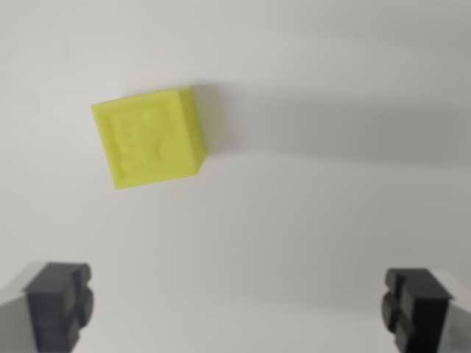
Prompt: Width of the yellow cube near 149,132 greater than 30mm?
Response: Yes

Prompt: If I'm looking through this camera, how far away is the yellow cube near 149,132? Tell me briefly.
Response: Along the camera's viewing axis, the yellow cube near 149,132 is 0.232m out.

